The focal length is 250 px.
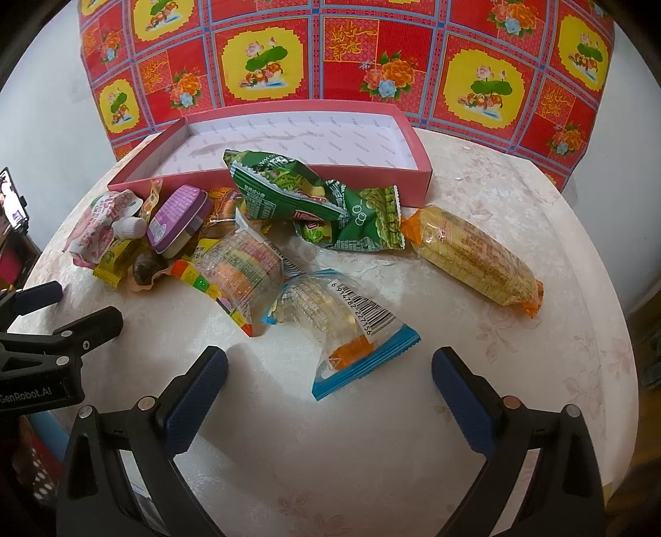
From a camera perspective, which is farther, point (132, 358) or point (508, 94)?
point (508, 94)

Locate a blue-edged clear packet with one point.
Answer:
(347, 331)

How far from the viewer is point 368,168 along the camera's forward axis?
5.92 inches

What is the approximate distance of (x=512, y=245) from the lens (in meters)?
0.157

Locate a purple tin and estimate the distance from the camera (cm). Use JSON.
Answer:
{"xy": [178, 225], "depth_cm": 12.0}

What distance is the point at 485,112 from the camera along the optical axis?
0.242 m

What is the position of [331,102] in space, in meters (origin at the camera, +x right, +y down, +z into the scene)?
(-0.001, -0.212, 0.255)

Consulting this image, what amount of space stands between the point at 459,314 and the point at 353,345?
0.227ft

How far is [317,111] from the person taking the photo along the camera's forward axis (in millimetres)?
264

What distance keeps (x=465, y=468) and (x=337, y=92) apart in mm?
381

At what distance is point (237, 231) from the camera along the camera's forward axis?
0.117 meters

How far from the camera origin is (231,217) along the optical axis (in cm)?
13.8

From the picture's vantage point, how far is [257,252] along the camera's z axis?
0.111 m

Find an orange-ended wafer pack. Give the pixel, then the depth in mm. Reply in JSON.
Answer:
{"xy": [475, 260], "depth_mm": 115}

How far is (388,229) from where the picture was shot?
129 mm

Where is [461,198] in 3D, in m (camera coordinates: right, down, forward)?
(0.110, -0.067, 0.189)

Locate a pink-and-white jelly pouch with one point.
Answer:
[103,231]

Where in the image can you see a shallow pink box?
(317,173)

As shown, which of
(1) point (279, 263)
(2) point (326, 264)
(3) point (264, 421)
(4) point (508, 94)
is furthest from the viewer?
(4) point (508, 94)

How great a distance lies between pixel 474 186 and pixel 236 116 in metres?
0.292

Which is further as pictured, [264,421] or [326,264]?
[326,264]

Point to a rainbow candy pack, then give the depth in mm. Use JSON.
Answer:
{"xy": [244, 269], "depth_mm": 107}
